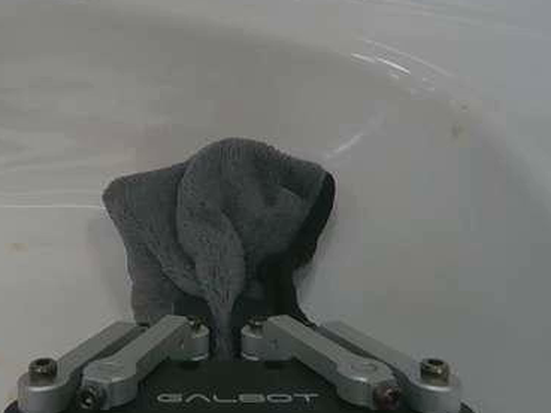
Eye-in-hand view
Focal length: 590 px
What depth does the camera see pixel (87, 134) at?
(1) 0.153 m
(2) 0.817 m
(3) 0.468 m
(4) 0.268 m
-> 4
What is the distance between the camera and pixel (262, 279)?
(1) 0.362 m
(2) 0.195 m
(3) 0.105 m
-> 2
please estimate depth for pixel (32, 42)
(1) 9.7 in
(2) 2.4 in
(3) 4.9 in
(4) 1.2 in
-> 1
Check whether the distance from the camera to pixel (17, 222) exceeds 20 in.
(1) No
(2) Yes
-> 1
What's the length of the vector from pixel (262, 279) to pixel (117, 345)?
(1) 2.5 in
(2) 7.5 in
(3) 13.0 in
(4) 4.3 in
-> 1
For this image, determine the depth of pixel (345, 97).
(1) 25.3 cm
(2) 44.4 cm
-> 1
